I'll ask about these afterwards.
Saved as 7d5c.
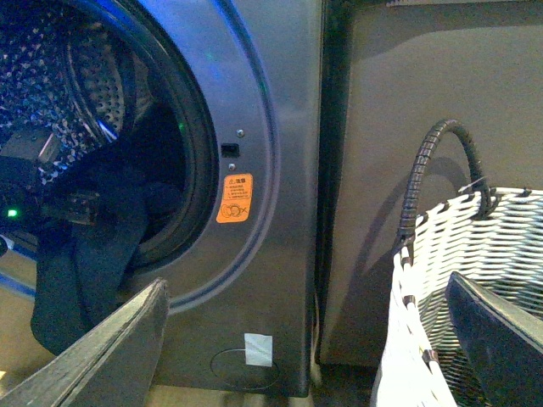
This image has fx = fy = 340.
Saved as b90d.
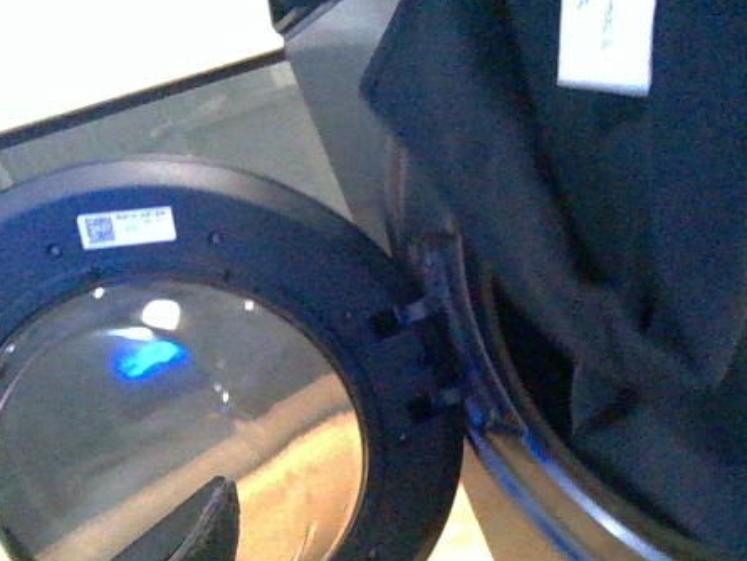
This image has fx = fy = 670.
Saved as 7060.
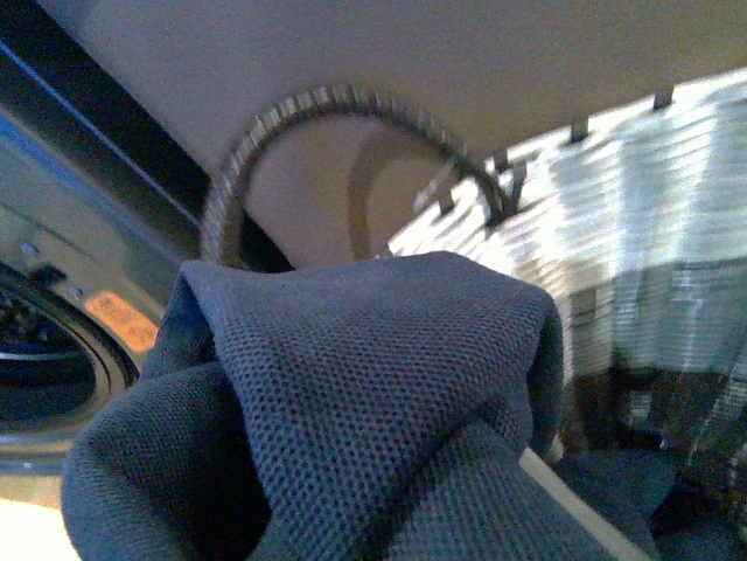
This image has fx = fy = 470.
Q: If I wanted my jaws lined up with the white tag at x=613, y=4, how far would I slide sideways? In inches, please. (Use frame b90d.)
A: Roughly 1.4 inches right.
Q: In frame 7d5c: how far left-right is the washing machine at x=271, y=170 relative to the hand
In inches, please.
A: Should be 0.3 inches left.
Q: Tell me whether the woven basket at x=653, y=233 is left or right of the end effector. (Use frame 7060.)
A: Looks like right.
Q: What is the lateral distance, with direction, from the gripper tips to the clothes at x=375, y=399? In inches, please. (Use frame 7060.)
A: Around 0.3 inches left.
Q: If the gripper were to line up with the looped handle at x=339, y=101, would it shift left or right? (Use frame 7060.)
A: Left, as far as I can tell.
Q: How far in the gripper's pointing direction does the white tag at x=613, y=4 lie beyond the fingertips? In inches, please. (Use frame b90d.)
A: Approximately 4.2 inches.
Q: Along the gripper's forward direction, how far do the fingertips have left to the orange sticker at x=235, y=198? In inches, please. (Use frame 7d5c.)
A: Around 9.9 inches forward.
